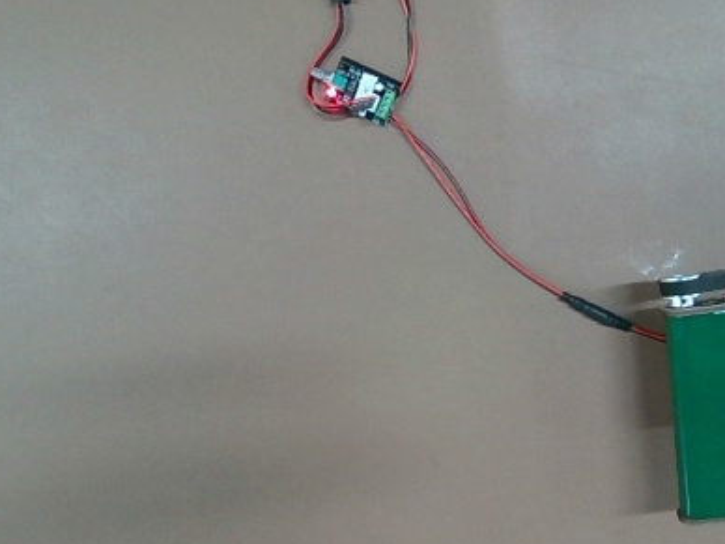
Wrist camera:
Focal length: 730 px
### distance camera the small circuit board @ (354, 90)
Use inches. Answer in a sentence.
The small circuit board @ (354, 90) sits 21.6in from the camera.

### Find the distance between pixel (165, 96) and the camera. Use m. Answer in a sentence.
The distance from the camera to pixel (165, 96) is 0.575m.

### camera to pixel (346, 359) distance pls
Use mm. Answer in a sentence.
The camera sees pixel (346, 359) at a depth of 576mm.

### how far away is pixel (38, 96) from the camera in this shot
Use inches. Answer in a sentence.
From the viewpoint of this photo, pixel (38, 96) is 23.1in away.

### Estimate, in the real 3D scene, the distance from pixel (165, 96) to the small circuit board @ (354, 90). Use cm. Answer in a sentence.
The small circuit board @ (354, 90) lies at a distance from pixel (165, 96) of about 14.5cm.

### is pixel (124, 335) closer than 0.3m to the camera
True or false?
false

